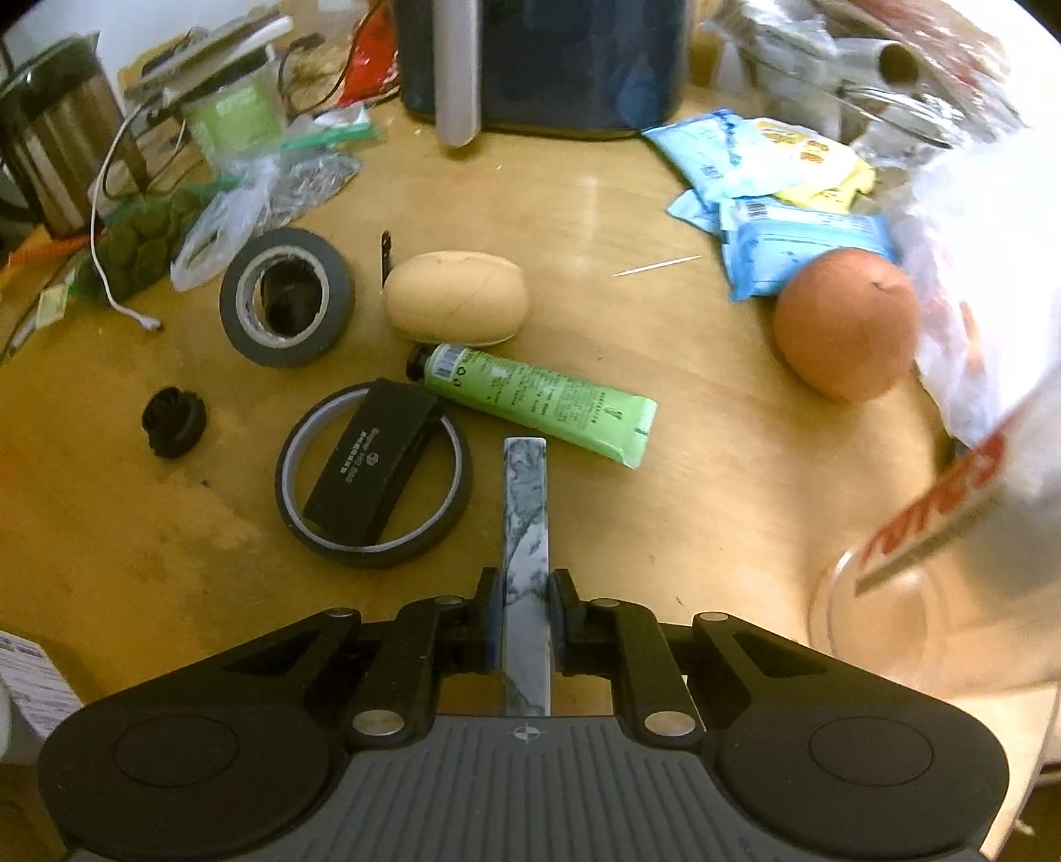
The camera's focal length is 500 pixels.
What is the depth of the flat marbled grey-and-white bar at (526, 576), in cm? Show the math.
True size ≈ 1.1 cm
Endpoints: (505, 576), (547, 576)
Size in the image = 547 - 505 = 42 px
Depth = focal length × true size / size in the image = 500 × 1.1 / 42 = 13.1 cm
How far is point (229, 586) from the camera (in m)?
0.191
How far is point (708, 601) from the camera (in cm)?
18.3
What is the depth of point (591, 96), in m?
0.310
